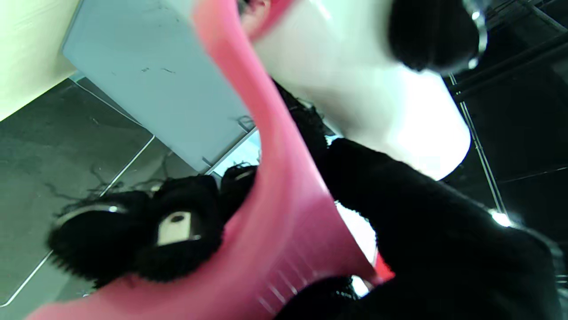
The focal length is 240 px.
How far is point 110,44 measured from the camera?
0.295 m

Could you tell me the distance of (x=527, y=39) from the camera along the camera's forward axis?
8.086 ft

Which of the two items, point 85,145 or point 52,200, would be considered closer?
point 52,200

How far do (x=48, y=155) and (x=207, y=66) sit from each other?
1.001ft

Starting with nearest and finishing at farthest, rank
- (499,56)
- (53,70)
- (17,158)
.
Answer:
(53,70) → (17,158) → (499,56)

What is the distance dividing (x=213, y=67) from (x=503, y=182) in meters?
3.056

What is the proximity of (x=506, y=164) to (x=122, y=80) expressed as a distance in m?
3.134

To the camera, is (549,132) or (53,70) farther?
(549,132)

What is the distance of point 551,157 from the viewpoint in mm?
2086

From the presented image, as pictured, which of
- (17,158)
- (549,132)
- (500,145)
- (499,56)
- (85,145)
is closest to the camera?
(17,158)

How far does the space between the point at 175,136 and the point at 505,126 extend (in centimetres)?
320.6

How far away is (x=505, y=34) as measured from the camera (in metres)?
2.621

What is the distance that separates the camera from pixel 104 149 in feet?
1.411

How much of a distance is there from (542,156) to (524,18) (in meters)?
1.551

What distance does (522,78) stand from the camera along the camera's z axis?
2412 millimetres

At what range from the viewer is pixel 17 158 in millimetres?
355

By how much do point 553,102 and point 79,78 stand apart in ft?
11.211

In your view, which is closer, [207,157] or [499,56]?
[207,157]

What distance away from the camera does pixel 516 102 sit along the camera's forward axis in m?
2.394

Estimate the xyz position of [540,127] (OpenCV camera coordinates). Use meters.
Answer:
(2.446, -0.330, 2.205)

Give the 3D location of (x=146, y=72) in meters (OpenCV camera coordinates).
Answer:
(-0.167, -0.116, 0.309)

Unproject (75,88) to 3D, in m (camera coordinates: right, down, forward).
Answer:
(-0.372, -0.138, 0.443)

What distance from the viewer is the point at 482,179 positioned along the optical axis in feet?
8.019
